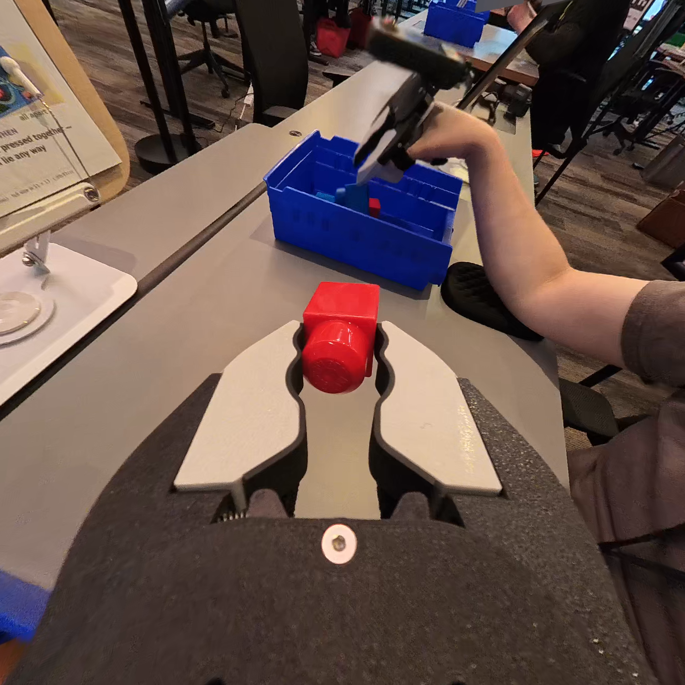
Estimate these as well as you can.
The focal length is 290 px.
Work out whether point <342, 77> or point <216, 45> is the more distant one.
point <216, 45>

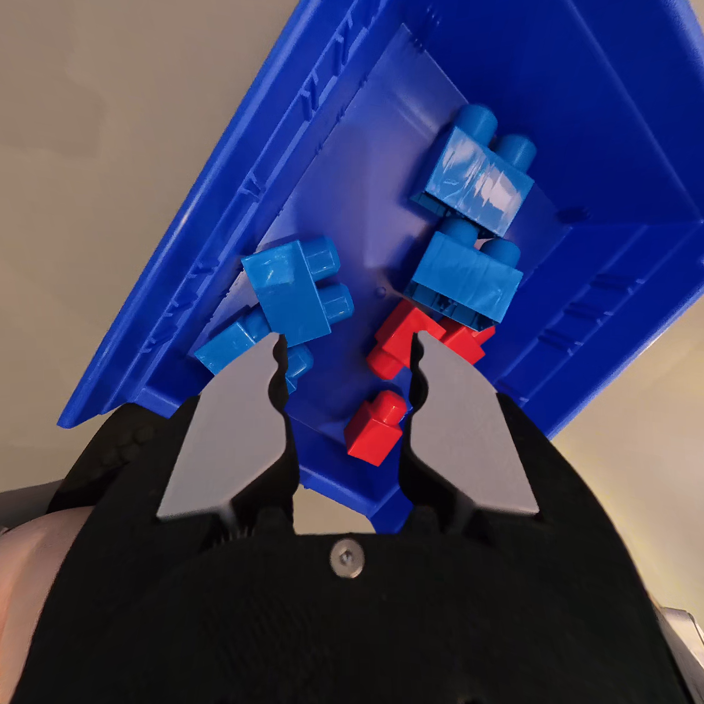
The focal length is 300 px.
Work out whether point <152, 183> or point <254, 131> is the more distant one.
point <152, 183>

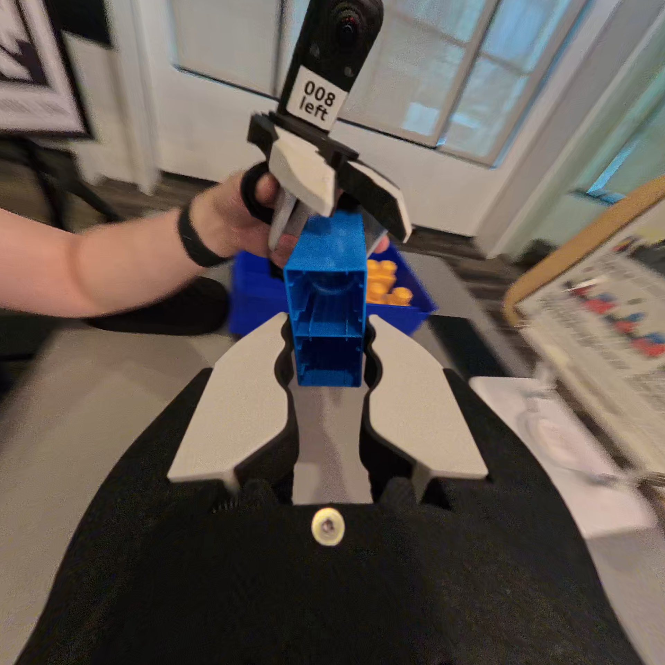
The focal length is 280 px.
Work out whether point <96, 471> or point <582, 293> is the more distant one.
point <582, 293>

